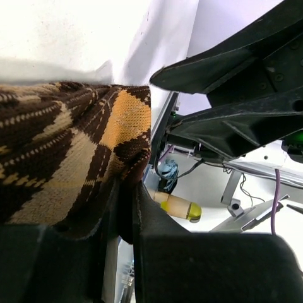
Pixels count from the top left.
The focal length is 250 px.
Operator: Do you think the spot at pixel [43, 165] or the spot at pixel [114, 46] is closer to the camera?
Robot: The spot at pixel [43, 165].
Operator: Report the depth value at the socks located at [50, 164]. (in millimetres)
Robot: 76 millimeters.
Operator: From where the camera is, is the spot at pixel [168, 191] the more distant one compared to the spot at pixel [11, 118]?
Robot: Yes.
Operator: please estimate depth for the spot at pixel [74, 136]
(in millimetres)
Robot: 85 millimeters.
Operator: Could you estimate how far the spot at pixel [234, 125] is from the camera? (in millimetres)
Robot: 178 millimeters.
Operator: camera to the spot at pixel [155, 59] distance pls
(in millimetres)
Robot: 276 millimeters.
Operator: I'd like to know the distance between the socks located at [50, 164] and the spot at pixel [168, 191]. (in millimetres)
Robot: 941 millimeters.
